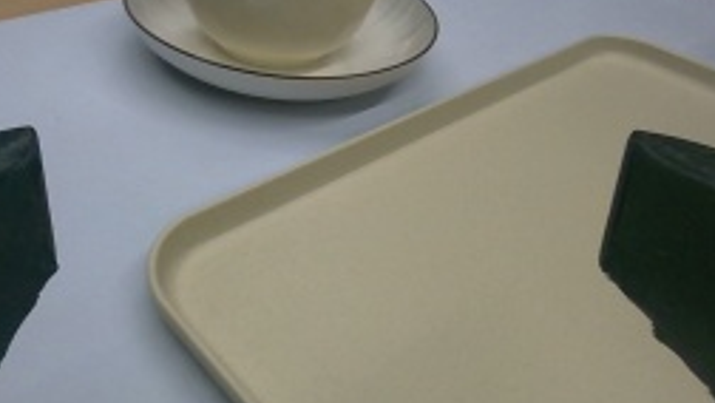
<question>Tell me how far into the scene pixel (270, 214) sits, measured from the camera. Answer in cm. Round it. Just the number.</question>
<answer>25</answer>
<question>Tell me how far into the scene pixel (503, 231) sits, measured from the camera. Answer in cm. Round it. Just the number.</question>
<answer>27</answer>
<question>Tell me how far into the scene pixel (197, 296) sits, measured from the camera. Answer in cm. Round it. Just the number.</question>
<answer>21</answer>
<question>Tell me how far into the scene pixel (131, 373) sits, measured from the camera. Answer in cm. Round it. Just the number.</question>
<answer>19</answer>
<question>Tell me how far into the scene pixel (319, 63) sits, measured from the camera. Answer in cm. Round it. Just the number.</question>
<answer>35</answer>
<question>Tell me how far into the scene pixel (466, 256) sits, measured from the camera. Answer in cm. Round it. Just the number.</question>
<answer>25</answer>
